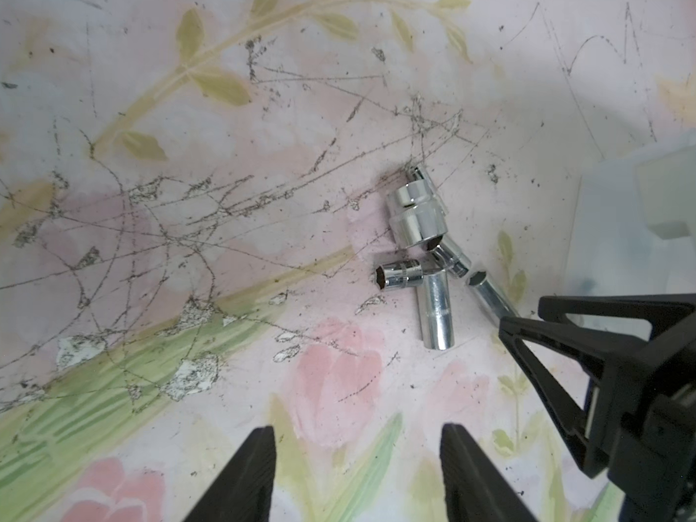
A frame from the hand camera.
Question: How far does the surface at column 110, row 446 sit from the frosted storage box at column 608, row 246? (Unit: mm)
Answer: 369 mm

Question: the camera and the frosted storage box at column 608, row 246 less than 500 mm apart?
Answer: yes

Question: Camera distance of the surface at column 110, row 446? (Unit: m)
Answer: 0.165 m

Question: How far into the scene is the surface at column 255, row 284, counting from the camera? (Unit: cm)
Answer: 18.6 cm

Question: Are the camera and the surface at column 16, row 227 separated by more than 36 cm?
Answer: no

